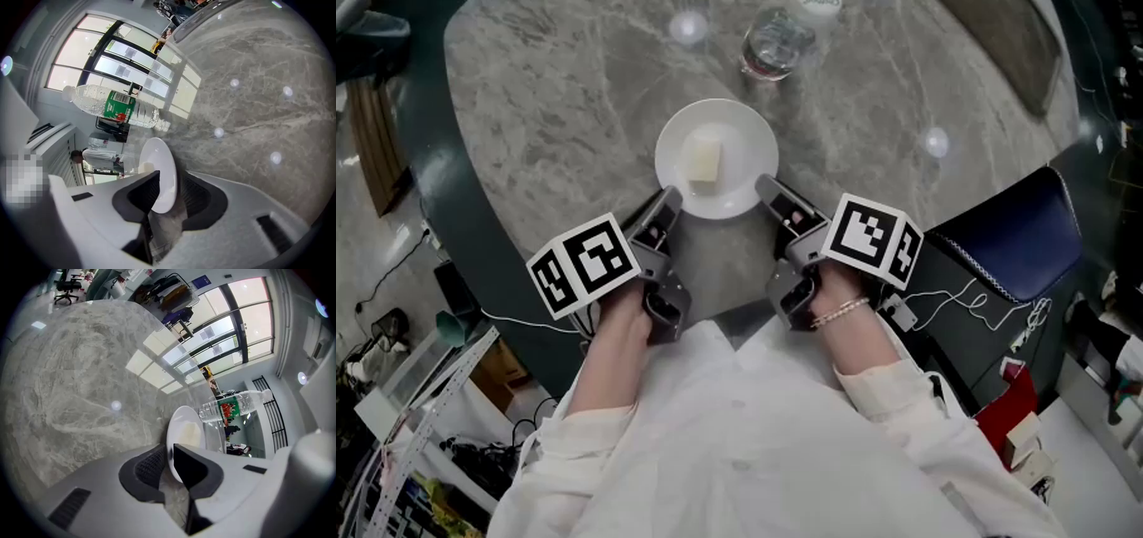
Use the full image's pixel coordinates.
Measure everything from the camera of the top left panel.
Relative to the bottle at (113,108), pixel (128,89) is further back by 259.9 centimetres.
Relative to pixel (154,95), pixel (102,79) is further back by 184.9 centimetres.
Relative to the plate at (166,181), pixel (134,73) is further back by 251.9 centimetres.
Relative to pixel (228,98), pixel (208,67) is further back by 2.8 centimetres.
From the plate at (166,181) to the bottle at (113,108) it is 17.4 centimetres.
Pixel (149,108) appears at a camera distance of 18.2 centimetres.
